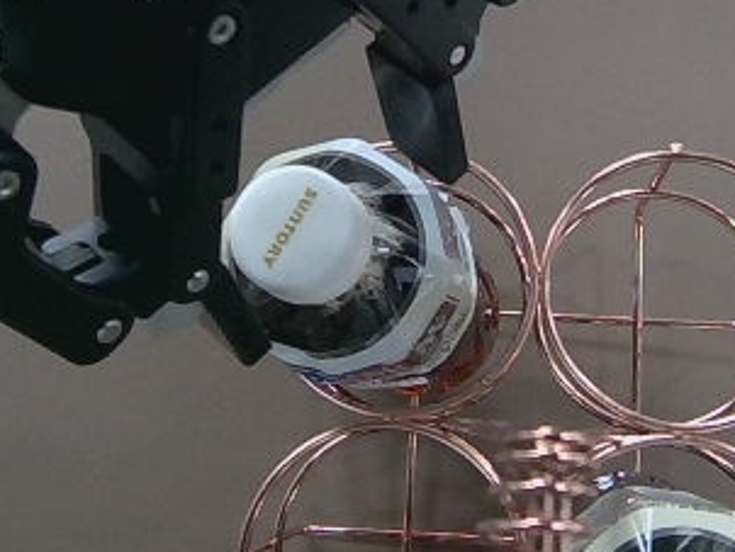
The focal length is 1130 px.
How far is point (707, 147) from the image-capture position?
492 mm

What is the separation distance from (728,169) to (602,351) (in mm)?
100

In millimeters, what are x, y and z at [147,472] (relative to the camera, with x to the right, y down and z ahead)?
(-87, 78, 466)

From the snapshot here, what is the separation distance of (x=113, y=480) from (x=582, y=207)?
0.733 feet

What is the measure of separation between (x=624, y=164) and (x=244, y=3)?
0.33m

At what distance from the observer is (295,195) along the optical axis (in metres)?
0.29

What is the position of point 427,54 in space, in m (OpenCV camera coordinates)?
(0.012, -0.044, 0.220)

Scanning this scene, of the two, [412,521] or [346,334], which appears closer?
[346,334]

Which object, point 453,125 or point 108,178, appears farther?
point 453,125

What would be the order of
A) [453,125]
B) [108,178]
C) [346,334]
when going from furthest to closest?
[346,334]
[453,125]
[108,178]

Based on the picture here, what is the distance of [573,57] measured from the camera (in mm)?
500

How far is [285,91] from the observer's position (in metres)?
0.50

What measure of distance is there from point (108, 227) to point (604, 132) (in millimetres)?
331

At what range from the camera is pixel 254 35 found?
0.18 metres

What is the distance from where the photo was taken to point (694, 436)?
18.27 inches

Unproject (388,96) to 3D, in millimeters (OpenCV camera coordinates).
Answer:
(5, -40, 248)

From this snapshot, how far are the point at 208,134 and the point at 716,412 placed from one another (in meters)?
0.34

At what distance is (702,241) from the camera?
1.588 ft

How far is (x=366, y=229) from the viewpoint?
0.970 feet

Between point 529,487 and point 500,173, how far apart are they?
0.16 meters

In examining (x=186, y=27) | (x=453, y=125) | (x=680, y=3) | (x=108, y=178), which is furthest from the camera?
(x=680, y=3)

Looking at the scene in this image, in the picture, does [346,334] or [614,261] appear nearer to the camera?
[346,334]

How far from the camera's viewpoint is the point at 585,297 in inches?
18.89
